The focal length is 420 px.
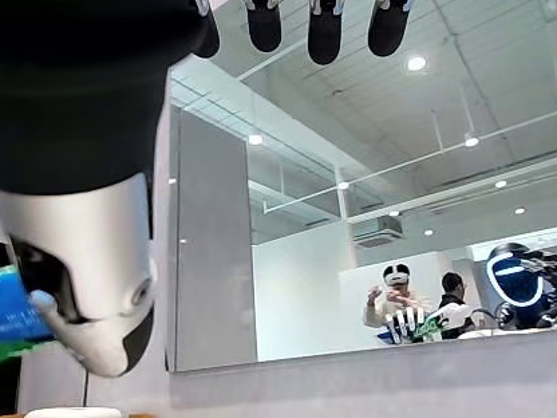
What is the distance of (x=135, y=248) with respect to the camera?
8.5 centimetres

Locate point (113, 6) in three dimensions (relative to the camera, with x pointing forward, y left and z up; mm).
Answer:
(47, 18, 22)

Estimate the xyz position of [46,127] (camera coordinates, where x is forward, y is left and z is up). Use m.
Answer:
(0.053, 0.028, 0.010)

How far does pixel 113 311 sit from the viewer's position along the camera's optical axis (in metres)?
0.091

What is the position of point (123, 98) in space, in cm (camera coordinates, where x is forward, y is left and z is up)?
(5.6, 2.0, 1.4)

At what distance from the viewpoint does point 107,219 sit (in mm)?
75

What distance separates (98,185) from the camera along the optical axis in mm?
65

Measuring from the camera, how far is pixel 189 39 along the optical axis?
0.060 meters

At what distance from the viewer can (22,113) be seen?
0.168 ft

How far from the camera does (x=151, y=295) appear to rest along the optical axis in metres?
0.100

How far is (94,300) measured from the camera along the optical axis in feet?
0.286

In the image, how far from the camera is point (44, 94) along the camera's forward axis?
0.160ft
